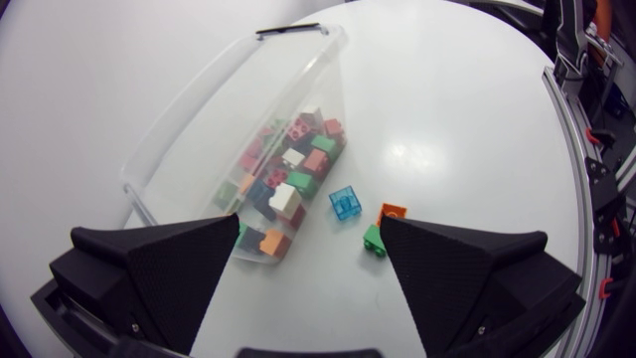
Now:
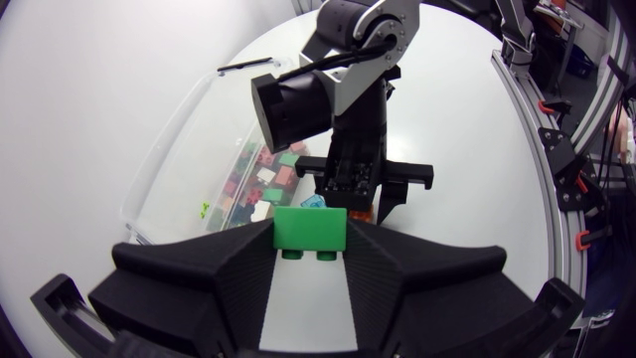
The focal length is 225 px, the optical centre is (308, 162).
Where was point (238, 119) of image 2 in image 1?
[272, 92]
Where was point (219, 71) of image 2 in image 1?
[257, 33]
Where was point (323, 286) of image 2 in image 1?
[336, 293]
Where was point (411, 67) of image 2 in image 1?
[463, 68]
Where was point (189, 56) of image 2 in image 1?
[228, 24]
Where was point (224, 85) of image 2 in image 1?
[261, 50]
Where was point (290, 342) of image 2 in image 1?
[286, 348]
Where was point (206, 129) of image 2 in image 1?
[234, 96]
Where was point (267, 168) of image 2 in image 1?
[296, 150]
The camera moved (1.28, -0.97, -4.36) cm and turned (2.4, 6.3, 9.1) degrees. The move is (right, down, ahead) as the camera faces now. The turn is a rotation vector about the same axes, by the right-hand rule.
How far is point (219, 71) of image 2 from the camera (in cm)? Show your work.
Match in image 1: (257, 33)
Lens distortion: too large to triangulate
Depth: about 32.8 cm
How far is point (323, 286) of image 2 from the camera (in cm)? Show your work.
Match in image 1: (336, 293)
Lens distortion: too large to triangulate
Depth: about 27.4 cm
